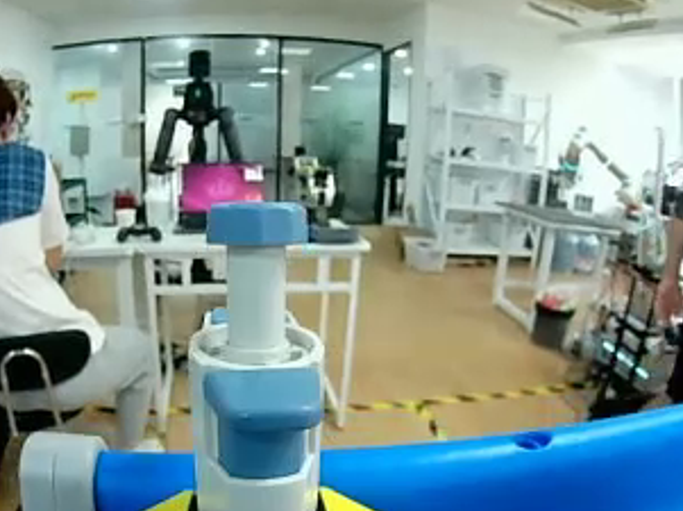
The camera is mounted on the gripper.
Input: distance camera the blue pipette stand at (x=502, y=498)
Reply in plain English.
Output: Roughly 0.13 meters from the viewpoint.
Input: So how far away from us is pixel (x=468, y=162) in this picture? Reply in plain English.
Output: It's about 4.31 meters away.
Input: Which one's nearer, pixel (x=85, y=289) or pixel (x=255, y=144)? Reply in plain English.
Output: Pixel (x=85, y=289).
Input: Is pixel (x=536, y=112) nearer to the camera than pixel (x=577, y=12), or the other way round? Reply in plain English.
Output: Should be pixel (x=577, y=12).
